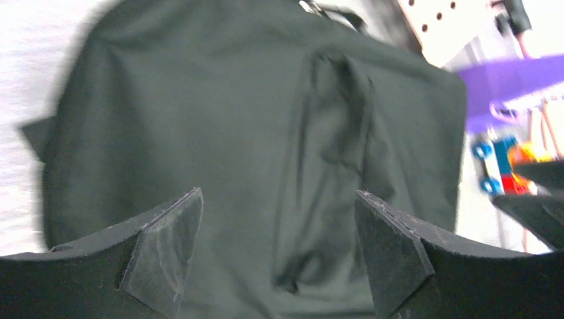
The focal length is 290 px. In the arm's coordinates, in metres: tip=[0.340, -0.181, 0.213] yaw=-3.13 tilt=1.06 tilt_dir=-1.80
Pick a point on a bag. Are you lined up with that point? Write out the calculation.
Bag: pixel (259, 106)
Spot straight below the gripper: (229, 197)
Offset right in the picture: about 0.022 m
Offset up in the picture: about 0.081 m
Picture right, in the arm's axes = (cos(yaw), sin(yaw)) = (cos(-3.13), sin(-3.13)) = (-1.000, -0.012)
Picture up, in the arm's axes = (-sin(yaw), cos(yaw)) = (0.012, -1.000)
Move = offset right * picture right + offset up * picture up = 0.022 * (-1.000, -0.012) + 0.081 * (0.012, -1.000) = (-0.021, -0.081) m
Goal = tip + move = (0.340, -0.181) + (-0.021, -0.081) = (0.319, -0.262) m
Distance to move = sqrt((-0.021)^2 + (-0.081)^2) = 0.084 m
Lined up (within 0.02 m)? 0.084 >= 0.02, so no
